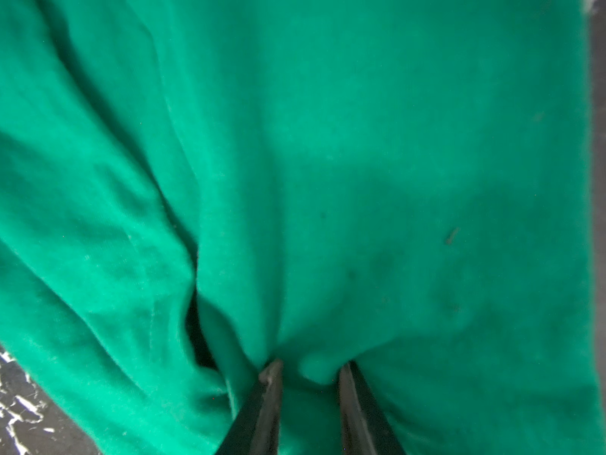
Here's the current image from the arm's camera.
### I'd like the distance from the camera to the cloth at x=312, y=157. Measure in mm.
Roughly 77 mm.

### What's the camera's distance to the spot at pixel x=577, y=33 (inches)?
Roughly 2.5 in from the viewpoint.

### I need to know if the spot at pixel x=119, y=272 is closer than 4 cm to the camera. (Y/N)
N.

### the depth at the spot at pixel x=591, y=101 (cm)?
It's 6.6 cm away.

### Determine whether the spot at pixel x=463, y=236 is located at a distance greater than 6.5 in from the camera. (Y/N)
N.

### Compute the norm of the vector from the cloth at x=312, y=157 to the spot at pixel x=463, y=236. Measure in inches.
I get 2.1 in.

